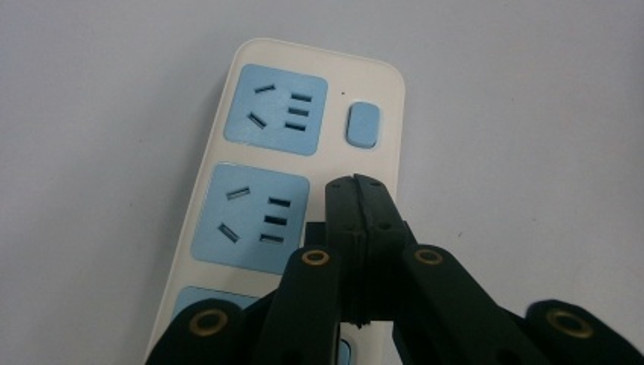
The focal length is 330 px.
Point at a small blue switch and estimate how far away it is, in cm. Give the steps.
Pixel: (363, 123)
Edges: (349, 123), (379, 127)
Apparent size = sqrt((379 - 349)**2 + (127 - 123)**2) = 30 px
Real size ~ 1.2 cm
Distance = focal length * real size / apparent size = 330 * 1.2 / 30 = 13.2 cm
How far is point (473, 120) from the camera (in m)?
0.168
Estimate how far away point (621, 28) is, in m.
0.197
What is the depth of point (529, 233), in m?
0.153
